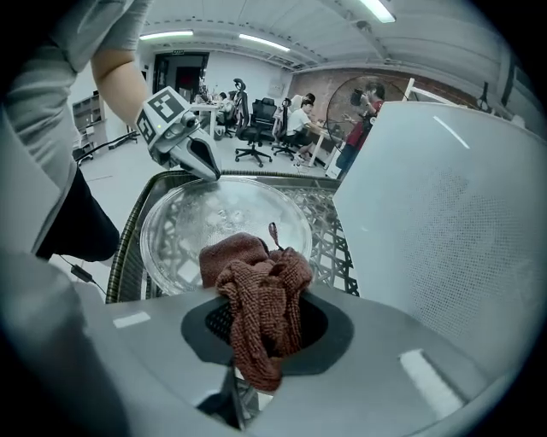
Does the spot at pixel [199, 107] sit beyond the 3.2 m mark from the camera? (yes/no)
Answer:
no
Camera distance of the spot at pixel [220, 139]? Answer in m.
Answer:
about 2.59 m
Find a plate. Give the pixel, then the depth in m.
Answer:
[205, 223], 0.21 m
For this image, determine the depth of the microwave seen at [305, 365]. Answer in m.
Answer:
not in view
